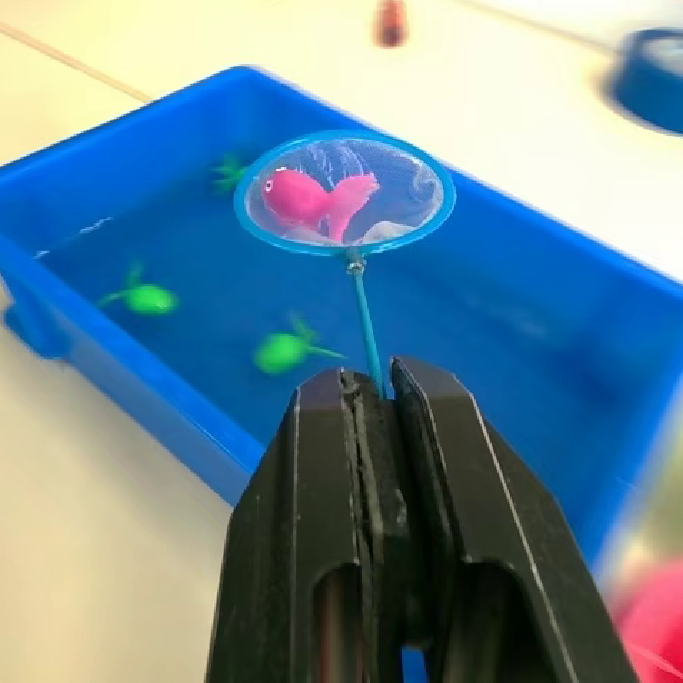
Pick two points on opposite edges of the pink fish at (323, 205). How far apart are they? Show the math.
Real span ~ 3.2 cm
Opposite edges: (265, 201), (359, 208)
Apparent span = sqrt((359 - 265)**2 + (208 - 201)**2) = 94 px
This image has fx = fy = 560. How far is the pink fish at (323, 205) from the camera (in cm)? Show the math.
Distance from the camera = focal length * real span / apparent span = 560 * 3.2 / 94 = 19.1 cm
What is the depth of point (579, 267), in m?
0.27
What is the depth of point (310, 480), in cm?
6.2
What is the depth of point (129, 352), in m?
0.21
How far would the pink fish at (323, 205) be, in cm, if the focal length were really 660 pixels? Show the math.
Distance from the camera = focal length * real span / apparent span = 660 * 3.2 / 94 = 22.5 cm
